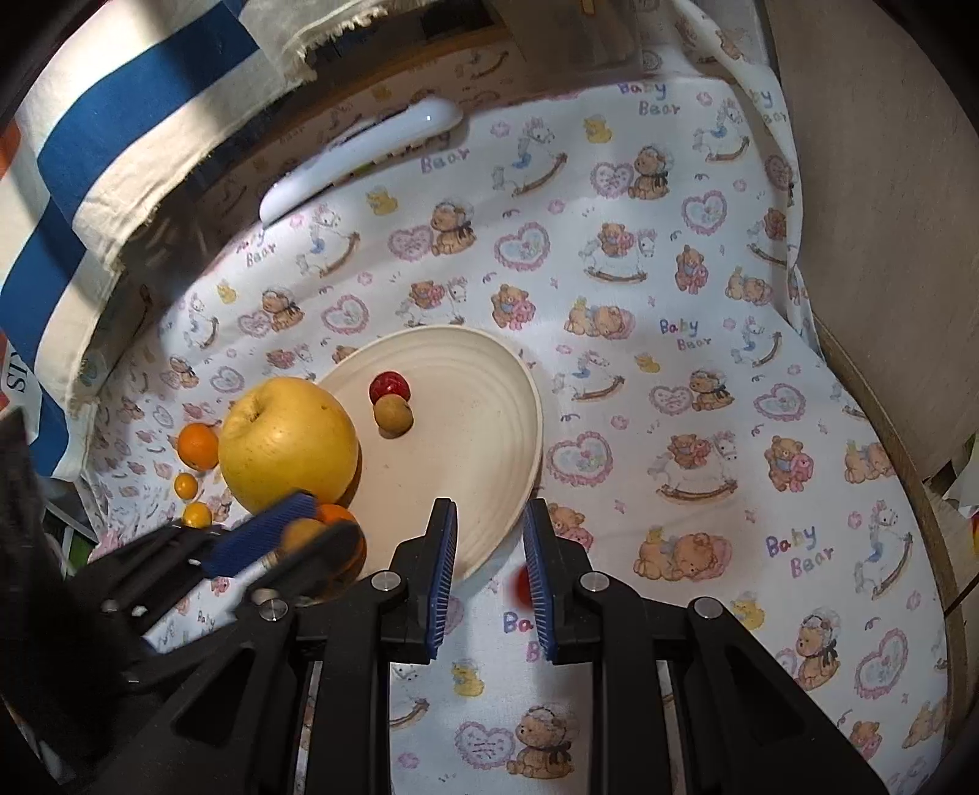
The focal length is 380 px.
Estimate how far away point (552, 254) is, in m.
0.229
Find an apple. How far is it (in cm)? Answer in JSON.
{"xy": [287, 437], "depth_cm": 16.7}
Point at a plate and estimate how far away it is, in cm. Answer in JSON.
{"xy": [470, 448], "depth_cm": 21.2}
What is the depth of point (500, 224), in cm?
21.3
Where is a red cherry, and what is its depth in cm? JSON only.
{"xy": [389, 382], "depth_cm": 24.2}
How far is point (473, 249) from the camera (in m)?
0.224
